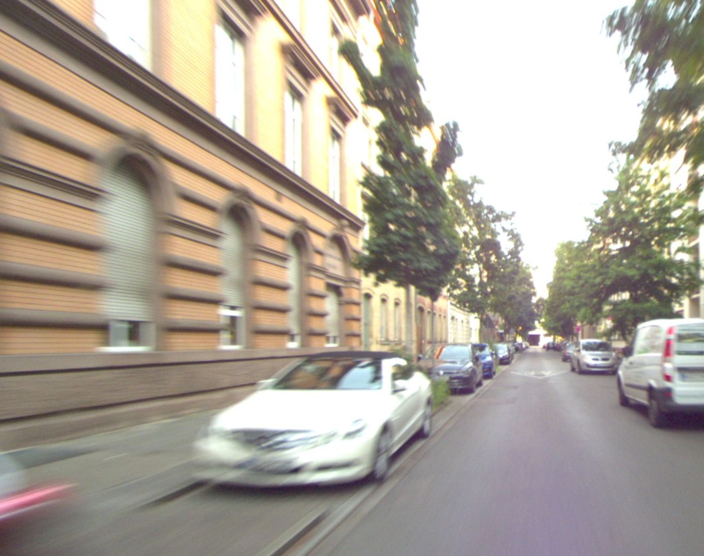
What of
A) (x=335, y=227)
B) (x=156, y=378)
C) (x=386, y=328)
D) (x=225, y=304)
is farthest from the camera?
(x=386, y=328)

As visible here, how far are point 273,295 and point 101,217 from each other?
518 centimetres

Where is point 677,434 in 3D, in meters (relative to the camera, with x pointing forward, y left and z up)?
(8.18, -5.43, -2.62)

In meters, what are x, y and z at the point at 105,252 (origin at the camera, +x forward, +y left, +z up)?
(10.44, 3.53, 0.30)

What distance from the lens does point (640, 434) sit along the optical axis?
8534 millimetres

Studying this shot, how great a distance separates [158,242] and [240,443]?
662 cm

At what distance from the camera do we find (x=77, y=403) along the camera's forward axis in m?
9.44

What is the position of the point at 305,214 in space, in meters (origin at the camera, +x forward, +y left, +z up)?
(17.54, 1.05, 1.73)

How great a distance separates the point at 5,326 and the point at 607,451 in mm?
7928

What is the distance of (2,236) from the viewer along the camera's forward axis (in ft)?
28.3

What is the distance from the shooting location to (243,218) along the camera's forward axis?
47.4 feet

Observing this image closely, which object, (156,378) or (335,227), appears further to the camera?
(335,227)

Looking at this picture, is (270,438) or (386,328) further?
(386,328)

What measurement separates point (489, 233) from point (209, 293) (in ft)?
53.5

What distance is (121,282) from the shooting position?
36.4 ft

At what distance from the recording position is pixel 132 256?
449 inches

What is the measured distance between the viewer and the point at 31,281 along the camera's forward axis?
351 inches

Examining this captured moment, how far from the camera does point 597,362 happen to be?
22.1 metres

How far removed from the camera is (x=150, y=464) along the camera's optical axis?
801 cm

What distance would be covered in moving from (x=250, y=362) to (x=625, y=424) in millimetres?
8519

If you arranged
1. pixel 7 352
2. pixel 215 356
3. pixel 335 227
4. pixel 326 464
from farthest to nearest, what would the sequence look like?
1. pixel 335 227
2. pixel 215 356
3. pixel 7 352
4. pixel 326 464

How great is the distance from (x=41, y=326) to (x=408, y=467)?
5144mm

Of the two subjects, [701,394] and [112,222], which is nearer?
[701,394]
